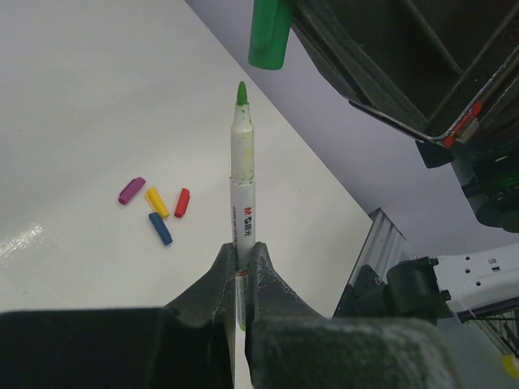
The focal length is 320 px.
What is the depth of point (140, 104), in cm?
46.4
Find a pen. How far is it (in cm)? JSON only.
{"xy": [242, 130], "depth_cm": 10.4}
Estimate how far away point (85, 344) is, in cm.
3.2
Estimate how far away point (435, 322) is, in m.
0.422
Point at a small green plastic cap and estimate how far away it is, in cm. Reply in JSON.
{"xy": [271, 14], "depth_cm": 8.4}
